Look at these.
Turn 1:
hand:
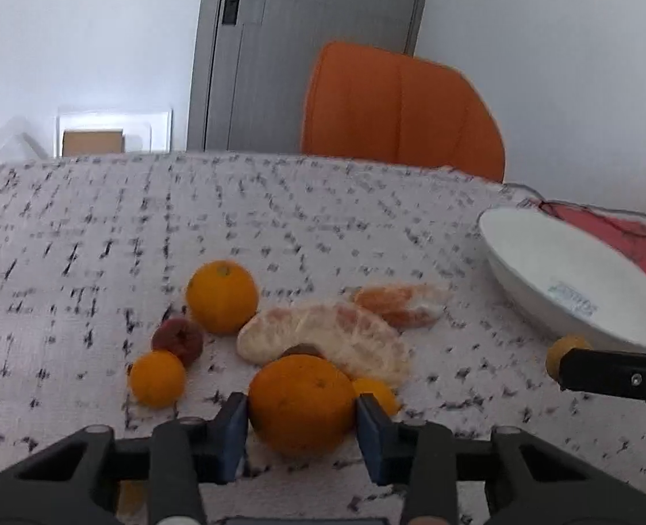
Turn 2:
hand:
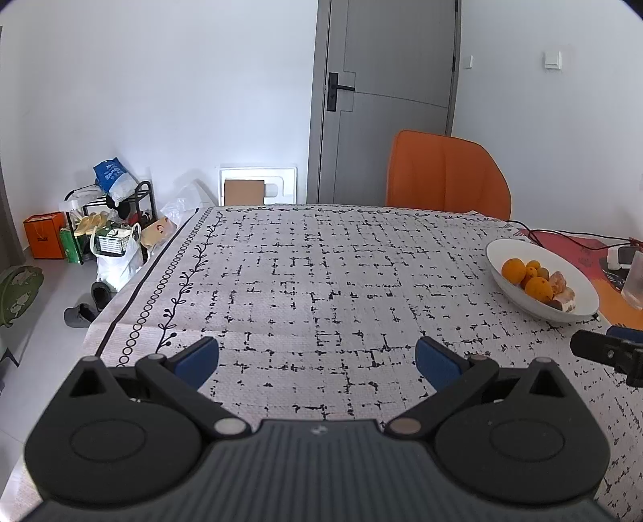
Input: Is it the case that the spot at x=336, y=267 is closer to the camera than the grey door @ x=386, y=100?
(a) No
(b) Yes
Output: b
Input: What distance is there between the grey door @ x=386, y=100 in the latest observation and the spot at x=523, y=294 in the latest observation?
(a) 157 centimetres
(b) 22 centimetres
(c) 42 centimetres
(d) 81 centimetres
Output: a
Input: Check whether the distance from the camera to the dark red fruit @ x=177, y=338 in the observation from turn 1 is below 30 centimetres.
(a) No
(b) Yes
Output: b
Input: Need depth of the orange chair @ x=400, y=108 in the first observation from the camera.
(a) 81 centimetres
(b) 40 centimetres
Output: a
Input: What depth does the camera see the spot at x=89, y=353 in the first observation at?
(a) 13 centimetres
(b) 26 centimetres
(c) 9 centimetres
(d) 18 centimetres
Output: d
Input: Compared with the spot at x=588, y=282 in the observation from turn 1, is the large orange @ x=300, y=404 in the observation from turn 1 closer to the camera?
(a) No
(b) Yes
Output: b
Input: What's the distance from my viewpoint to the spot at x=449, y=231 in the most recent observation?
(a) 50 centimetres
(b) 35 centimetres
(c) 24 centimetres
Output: a
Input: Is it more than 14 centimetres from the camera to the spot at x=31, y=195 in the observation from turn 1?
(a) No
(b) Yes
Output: b
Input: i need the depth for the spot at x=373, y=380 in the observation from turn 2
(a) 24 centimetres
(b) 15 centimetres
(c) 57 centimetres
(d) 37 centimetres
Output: a
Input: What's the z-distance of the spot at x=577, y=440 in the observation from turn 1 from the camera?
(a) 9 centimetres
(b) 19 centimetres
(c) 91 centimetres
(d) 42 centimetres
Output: b
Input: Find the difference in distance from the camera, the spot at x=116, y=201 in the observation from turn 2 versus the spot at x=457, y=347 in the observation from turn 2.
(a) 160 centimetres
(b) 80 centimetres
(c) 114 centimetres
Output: c
